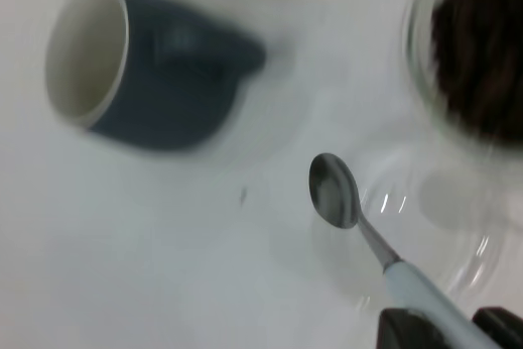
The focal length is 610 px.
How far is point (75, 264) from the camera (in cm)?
46.4
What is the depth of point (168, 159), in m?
0.404
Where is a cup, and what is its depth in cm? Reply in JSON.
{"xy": [144, 72], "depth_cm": 31.2}
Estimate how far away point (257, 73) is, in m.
0.359
